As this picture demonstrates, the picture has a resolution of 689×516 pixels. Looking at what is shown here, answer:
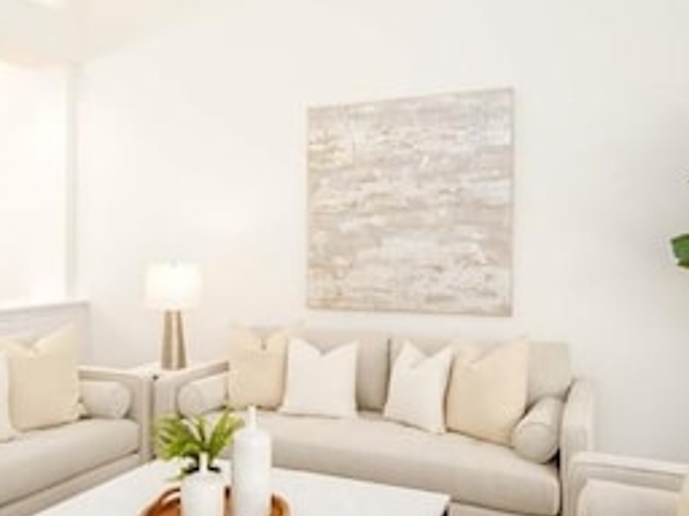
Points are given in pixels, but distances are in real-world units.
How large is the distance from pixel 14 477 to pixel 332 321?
1.67m

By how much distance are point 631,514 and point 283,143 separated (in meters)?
2.57

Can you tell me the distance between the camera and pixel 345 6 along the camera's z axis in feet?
11.2

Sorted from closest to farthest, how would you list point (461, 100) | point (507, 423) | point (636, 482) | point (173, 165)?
point (636, 482), point (507, 423), point (461, 100), point (173, 165)

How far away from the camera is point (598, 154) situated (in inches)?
116

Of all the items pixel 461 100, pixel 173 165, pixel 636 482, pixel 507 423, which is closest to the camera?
pixel 636 482

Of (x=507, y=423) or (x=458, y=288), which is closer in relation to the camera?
(x=507, y=423)

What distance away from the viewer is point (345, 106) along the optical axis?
11.1 feet

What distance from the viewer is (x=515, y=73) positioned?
3077mm

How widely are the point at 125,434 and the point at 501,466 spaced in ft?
5.63

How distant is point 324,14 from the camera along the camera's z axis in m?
3.46

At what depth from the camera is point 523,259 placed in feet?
10.1

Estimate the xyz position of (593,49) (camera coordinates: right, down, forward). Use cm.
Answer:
(119, -100, 295)

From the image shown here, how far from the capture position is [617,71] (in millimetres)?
2910

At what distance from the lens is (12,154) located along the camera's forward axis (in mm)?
4245

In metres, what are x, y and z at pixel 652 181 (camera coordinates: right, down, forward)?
(1.43, -0.36, 2.85)

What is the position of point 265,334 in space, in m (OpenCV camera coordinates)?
(-0.43, 0.42, 3.44)

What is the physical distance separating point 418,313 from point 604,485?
158 cm

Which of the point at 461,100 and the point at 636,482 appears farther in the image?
the point at 461,100

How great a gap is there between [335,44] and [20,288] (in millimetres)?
2654

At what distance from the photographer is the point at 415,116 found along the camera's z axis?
3.25 meters

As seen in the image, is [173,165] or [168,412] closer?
[168,412]

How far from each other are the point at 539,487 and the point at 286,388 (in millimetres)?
1282
